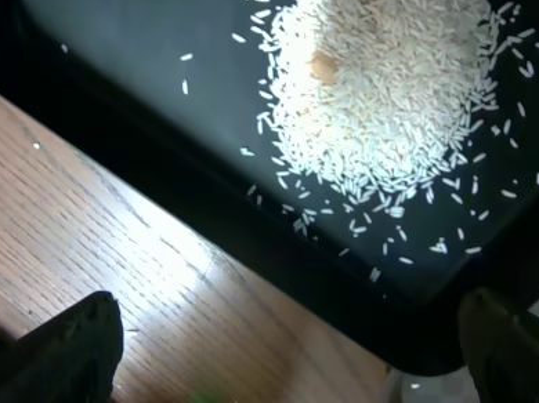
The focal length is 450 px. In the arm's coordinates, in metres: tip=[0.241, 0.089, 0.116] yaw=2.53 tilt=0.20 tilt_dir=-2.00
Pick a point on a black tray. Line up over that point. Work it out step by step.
Black tray: at (112, 104)
Going straight down, the gripper lands at: (295, 159)
Gap right in the picture ≈ -0.087 m
Gap up in the picture ≈ 0.025 m
Picture right, in the arm's axes = (cos(yaw), sin(yaw)) = (cos(2.53), sin(2.53)) = (-0.819, 0.574)
Picture up, in the arm's axes = (-sin(yaw), cos(yaw)) = (-0.574, -0.819)
Move = gap right × picture right + gap up × picture up = -0.087 × (-0.819, 0.574) + 0.025 × (-0.574, -0.819) = (0.057, -0.070) m
Target = tip + move = (0.241, 0.089) + (0.057, -0.070) = (0.298, 0.019) m
Distance to move = √(0.057² + (-0.070)²) = 0.090 m
Already lined up (within 0.02 m)? 0.090 ≥ 0.02, so no
